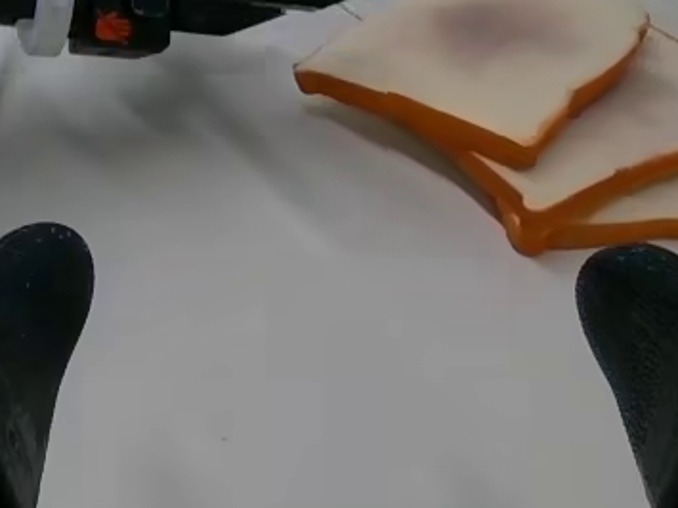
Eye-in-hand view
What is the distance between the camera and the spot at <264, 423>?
about 21.5 cm
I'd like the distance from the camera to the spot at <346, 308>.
about 25.2 cm
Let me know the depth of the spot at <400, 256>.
about 27.4 cm
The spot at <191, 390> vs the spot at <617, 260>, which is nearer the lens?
the spot at <617, 260>
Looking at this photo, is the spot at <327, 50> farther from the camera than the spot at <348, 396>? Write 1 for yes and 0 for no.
1
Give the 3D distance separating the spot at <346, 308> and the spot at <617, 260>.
about 15.6 cm
